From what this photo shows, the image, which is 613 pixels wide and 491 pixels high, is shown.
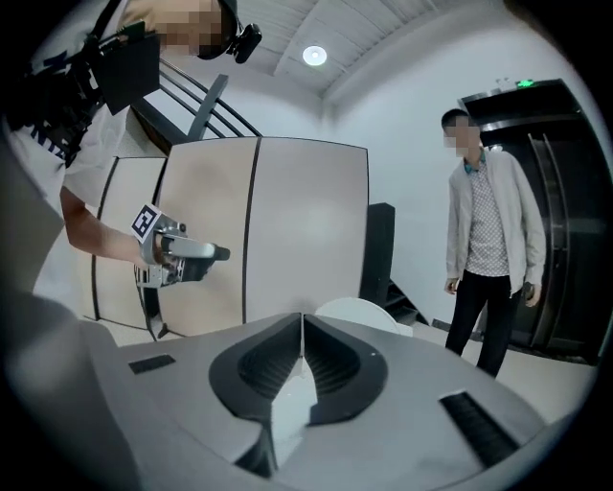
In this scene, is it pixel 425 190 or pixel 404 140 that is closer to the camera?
pixel 425 190

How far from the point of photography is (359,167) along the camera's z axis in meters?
1.037

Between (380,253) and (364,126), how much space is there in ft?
10.796

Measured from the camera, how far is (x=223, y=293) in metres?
1.017

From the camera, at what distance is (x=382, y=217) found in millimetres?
919

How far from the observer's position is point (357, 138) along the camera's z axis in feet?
9.080

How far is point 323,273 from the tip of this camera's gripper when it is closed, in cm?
96.4

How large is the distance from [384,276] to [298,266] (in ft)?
2.039

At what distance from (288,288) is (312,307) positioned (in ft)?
0.779

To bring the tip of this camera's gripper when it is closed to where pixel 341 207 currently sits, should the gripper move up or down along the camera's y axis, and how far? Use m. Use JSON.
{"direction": "up", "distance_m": 0.321}

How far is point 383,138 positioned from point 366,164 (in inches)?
81.55

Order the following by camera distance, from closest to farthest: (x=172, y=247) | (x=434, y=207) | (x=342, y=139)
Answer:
1. (x=172, y=247)
2. (x=434, y=207)
3. (x=342, y=139)

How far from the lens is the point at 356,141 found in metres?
2.797

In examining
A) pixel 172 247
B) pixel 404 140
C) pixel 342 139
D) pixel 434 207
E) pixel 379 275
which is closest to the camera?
pixel 172 247

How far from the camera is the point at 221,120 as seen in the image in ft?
4.339

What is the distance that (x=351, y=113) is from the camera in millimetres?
2878

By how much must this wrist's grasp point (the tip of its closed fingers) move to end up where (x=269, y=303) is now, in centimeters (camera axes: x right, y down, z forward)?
(-23.7, 39.8, 92.7)

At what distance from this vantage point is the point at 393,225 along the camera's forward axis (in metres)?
0.949

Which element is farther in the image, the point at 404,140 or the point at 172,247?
the point at 404,140

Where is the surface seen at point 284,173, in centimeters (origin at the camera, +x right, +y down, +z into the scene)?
(-12.7, -52.7, 101.4)

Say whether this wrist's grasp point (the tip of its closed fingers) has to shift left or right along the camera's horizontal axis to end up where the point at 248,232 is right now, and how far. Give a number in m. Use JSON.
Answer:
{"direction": "left", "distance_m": 0.380}

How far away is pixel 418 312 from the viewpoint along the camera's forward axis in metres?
1.616

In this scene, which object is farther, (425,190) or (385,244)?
(425,190)

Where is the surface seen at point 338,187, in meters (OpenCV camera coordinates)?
(0.276, -0.424, 1.033)

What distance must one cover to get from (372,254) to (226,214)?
1.108m

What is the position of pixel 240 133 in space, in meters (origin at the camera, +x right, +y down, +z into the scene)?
(-0.742, -1.338, 1.435)

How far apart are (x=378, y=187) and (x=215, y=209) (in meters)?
2.582
